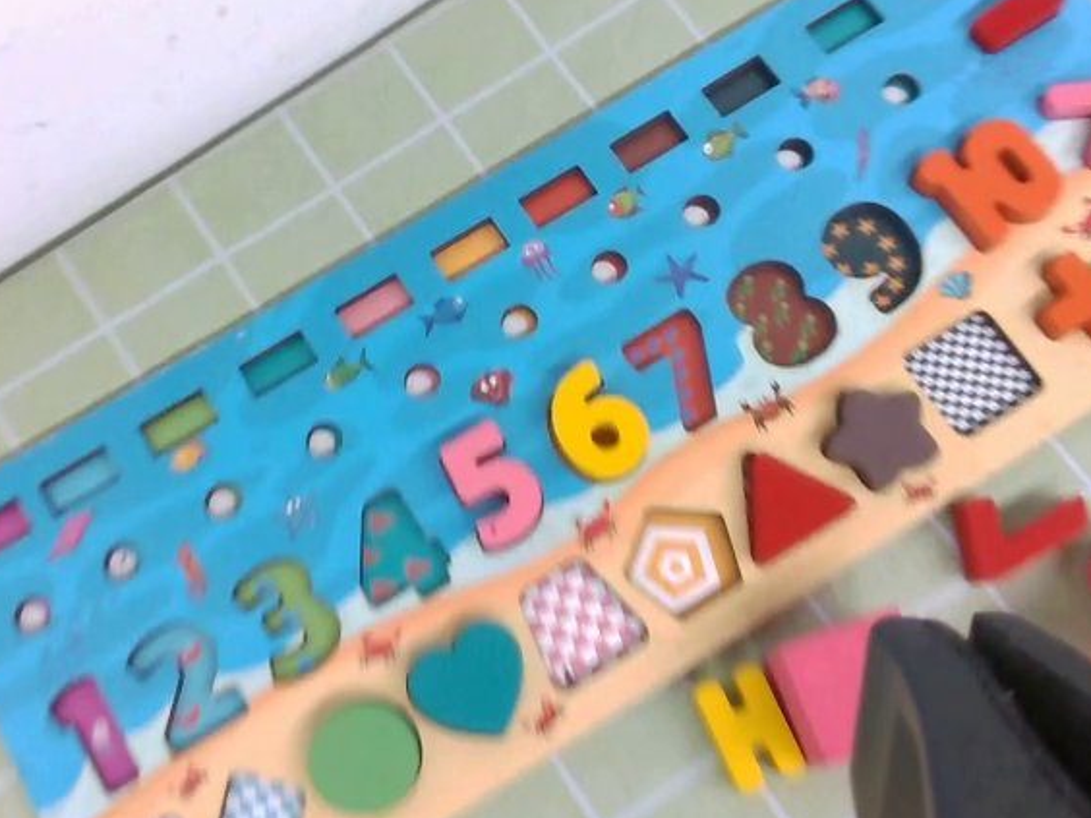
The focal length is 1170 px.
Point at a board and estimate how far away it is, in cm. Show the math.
Pixel: (279, 463)
Edge pixels: (444, 201), (710, 651)
Span in pixels = √((710 − 444)² + (651 − 201)²) = 523 px
Actual span ≈ 18.2 cm
Distance = focal length × actual span ÷ span in pixels = 1170 × 18.2 ÷ 523 = 40.7 cm
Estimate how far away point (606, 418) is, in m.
0.391
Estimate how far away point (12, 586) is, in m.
0.390
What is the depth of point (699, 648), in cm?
36.9
